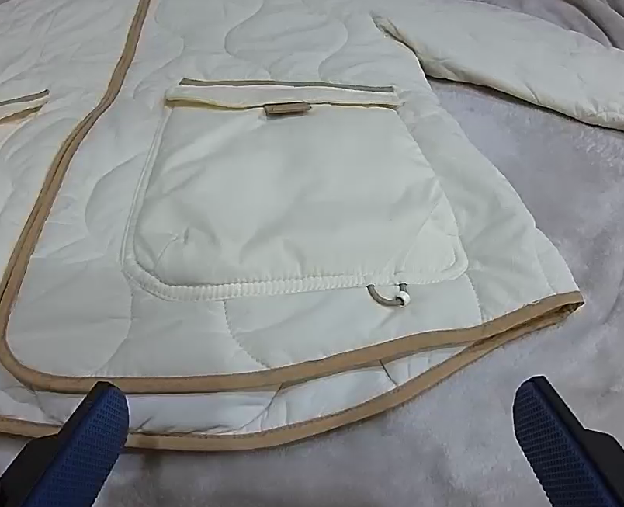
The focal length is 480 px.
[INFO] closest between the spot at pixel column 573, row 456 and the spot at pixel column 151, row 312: The spot at pixel column 573, row 456
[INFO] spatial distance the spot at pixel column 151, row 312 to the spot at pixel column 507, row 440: 13.0 centimeters
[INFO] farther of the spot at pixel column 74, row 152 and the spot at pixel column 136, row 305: The spot at pixel column 74, row 152
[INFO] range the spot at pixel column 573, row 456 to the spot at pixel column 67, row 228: 20.1 centimeters
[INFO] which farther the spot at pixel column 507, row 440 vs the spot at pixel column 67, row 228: The spot at pixel column 67, row 228
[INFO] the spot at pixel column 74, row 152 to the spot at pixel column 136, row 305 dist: 12.8 centimeters
